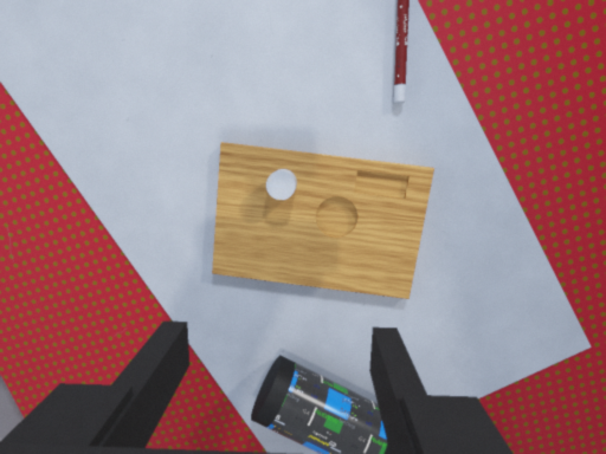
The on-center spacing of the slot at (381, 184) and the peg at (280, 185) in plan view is 9cm.
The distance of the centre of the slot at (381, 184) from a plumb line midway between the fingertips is 8cm.
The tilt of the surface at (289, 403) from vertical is 62 deg.
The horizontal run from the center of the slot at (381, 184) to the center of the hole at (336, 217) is 5cm.
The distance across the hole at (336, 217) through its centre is 4cm.
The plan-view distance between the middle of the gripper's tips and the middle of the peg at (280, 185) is 4cm.
